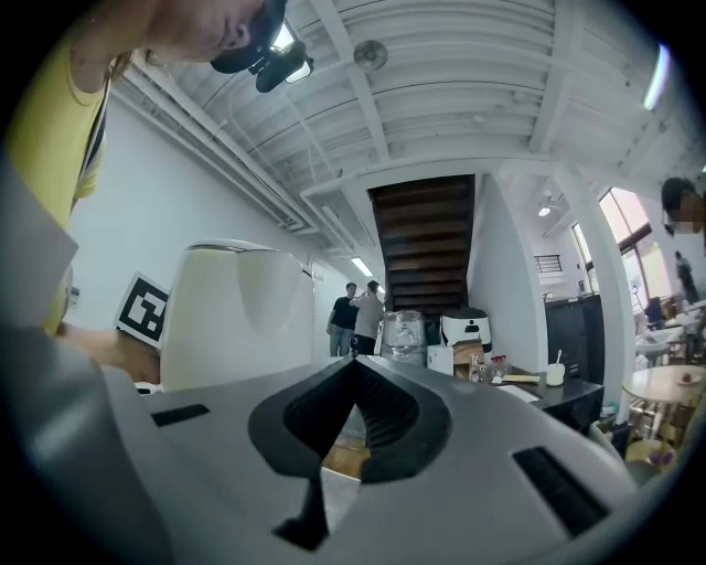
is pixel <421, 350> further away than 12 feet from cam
no
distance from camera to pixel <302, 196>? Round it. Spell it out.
six feet
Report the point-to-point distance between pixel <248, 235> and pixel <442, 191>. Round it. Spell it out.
eight feet
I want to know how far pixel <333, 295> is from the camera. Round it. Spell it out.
twelve feet
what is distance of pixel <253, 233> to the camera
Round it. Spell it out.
seven feet
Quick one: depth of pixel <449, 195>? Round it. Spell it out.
six feet
